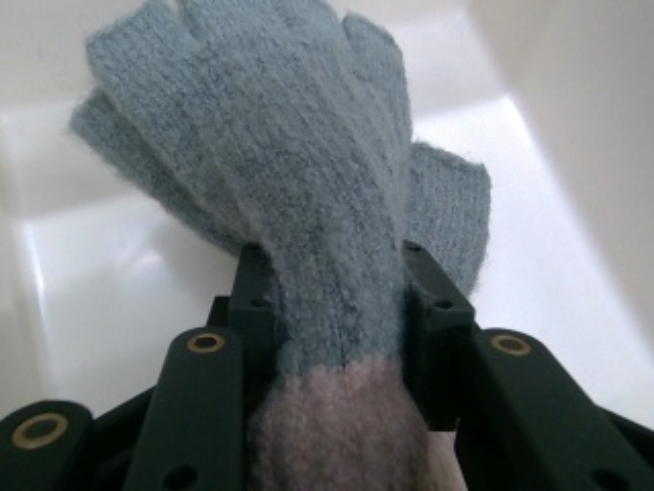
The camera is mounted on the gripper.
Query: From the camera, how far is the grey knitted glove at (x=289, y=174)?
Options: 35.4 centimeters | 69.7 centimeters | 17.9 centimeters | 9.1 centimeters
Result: 9.1 centimeters
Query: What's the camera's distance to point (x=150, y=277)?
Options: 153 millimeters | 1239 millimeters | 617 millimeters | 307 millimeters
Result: 153 millimeters
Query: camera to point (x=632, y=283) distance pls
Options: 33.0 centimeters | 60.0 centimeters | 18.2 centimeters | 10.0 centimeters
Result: 18.2 centimeters
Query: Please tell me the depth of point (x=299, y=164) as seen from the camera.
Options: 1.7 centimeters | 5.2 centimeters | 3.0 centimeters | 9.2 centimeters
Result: 9.2 centimeters
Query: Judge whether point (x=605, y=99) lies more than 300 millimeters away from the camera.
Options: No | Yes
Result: No
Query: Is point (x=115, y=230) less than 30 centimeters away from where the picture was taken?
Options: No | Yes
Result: Yes
